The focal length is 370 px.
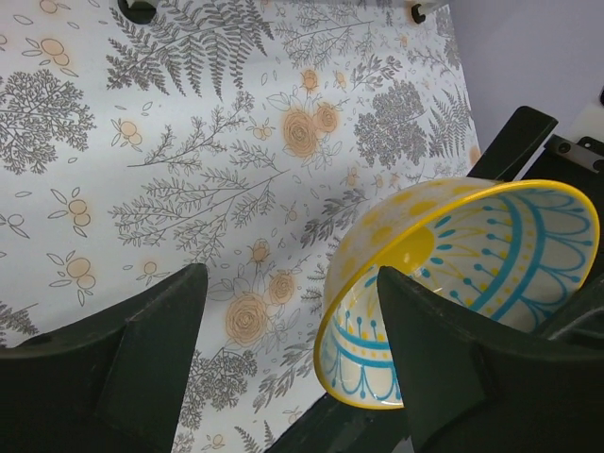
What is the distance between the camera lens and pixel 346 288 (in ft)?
0.389

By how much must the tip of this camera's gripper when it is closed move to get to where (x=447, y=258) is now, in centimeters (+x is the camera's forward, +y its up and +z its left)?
(4.2, 0.3, -8.1)

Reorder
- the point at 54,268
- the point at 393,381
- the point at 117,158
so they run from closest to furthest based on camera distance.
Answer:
1. the point at 393,381
2. the point at 54,268
3. the point at 117,158

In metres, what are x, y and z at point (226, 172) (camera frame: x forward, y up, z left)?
(0.290, 0.045, 0.053)

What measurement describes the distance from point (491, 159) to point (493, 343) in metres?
0.168

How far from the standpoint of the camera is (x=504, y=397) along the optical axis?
0.062 metres

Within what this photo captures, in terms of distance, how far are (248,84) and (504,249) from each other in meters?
0.231

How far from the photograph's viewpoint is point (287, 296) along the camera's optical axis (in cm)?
32.3

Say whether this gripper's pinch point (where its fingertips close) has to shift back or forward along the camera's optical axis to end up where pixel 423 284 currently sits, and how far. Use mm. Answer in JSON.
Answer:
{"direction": "forward", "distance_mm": 47}

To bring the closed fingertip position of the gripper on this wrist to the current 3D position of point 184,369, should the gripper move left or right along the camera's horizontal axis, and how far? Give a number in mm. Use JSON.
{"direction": "left", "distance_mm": 36}

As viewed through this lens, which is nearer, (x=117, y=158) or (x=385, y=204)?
(x=385, y=204)

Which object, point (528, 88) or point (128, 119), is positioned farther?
point (528, 88)

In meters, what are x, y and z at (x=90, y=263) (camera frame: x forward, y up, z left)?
(0.225, -0.021, 0.125)

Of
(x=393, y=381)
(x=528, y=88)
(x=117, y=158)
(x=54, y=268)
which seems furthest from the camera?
(x=528, y=88)

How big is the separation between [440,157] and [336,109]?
20.6 centimetres

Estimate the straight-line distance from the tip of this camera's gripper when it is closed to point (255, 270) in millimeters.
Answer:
157

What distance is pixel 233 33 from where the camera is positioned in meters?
0.299

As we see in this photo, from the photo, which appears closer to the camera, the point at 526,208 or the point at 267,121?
the point at 526,208

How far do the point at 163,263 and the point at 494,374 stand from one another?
0.746 ft

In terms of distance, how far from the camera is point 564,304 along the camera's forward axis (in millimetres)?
158

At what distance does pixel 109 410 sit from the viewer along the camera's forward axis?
7.4 centimetres

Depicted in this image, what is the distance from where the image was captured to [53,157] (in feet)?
0.705

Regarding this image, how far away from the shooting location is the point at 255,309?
0.301 meters

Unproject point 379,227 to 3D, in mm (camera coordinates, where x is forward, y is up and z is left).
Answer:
(128, 1, -29)

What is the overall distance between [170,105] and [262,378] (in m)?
0.224

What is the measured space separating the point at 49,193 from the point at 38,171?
0.014m

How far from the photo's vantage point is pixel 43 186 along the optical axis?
21.1 cm
